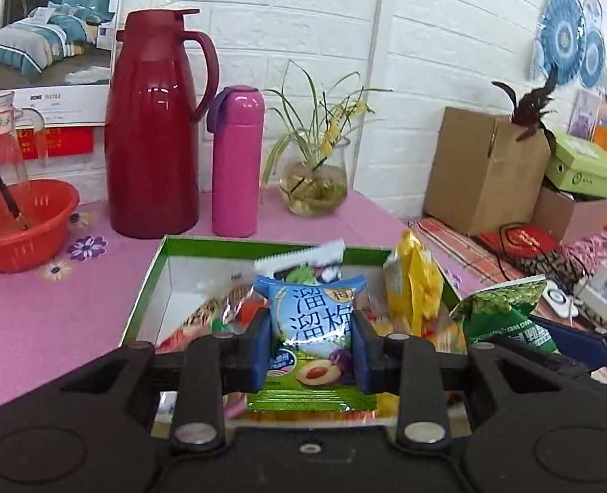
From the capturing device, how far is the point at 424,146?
0.797 m

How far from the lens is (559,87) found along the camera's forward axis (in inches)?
35.79

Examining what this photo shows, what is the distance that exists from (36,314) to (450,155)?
31.11 inches

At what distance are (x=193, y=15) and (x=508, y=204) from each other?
733mm

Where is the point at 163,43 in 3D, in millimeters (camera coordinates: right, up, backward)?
(-176, 249, -410)

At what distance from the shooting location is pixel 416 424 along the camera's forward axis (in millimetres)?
62

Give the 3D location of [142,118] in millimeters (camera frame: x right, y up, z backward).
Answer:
(-203, 158, -437)

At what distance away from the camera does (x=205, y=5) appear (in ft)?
1.597

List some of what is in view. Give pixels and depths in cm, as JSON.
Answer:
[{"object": "brown carton", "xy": [483, 173], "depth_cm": 70.7}, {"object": "red plastic basket", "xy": [15, 220], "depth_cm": 40.9}, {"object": "open green-rimmed cardboard box", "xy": [156, 283], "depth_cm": 33.9}, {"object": "pink flask", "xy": [236, 163], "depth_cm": 47.3}, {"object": "yellow foil bag", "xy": [413, 283], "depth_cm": 31.5}, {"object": "dark red thermos jug", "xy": [153, 127], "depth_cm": 44.4}]

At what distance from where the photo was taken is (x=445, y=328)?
30.3cm

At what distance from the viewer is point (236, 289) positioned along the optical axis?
0.994 ft

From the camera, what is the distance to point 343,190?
609 mm

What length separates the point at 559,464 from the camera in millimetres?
45

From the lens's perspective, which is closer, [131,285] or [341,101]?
[131,285]

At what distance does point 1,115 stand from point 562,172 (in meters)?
1.070

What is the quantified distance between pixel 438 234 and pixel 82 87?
704 millimetres

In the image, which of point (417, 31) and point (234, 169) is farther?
point (417, 31)

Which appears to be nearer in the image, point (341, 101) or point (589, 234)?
point (341, 101)
